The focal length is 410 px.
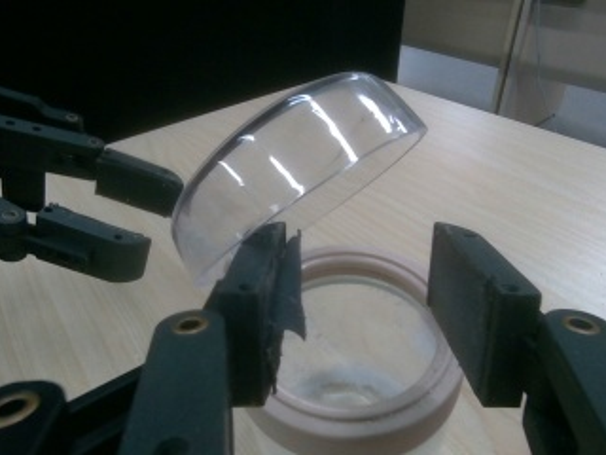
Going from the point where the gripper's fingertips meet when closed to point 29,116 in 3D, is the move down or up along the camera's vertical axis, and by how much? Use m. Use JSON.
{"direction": "up", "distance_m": 0.060}

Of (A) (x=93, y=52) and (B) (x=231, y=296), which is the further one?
(A) (x=93, y=52)

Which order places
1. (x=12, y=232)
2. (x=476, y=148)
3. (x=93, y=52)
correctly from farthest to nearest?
(x=93, y=52) > (x=476, y=148) > (x=12, y=232)

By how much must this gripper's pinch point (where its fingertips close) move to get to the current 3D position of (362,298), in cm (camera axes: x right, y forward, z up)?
(1.3, 6.8, -2.5)

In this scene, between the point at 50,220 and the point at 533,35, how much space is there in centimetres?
179.3

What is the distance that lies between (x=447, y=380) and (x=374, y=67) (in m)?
1.343

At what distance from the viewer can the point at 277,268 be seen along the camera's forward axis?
0.089 m

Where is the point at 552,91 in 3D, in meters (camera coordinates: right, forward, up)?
(1.172, 1.873, 0.637)

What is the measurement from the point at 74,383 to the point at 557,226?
0.345 metres

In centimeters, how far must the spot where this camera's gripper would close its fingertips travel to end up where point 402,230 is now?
21.9

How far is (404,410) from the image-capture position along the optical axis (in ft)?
0.362

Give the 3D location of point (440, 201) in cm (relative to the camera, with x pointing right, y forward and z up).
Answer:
(11.8, 34.7, 2.2)

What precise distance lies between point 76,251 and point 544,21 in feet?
5.824

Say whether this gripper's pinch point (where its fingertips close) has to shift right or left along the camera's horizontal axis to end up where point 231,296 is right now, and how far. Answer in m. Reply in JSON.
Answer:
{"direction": "left", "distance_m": 0.026}

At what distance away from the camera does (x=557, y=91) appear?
75.45 inches

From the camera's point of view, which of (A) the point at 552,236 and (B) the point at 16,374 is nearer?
(B) the point at 16,374

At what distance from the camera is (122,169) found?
0.652 feet

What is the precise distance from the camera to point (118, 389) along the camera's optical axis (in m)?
0.064

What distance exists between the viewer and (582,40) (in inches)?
54.58

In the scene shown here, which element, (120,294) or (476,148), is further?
(476,148)

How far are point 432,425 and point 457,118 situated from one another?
43.8 centimetres

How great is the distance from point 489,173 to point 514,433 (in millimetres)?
252

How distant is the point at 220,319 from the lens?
0.069 meters

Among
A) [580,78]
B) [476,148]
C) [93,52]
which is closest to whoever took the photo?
[476,148]

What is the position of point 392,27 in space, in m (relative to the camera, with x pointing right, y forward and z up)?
(0.290, 1.305, 0.641)

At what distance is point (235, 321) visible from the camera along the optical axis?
0.072 meters

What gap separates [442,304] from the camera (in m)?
0.095
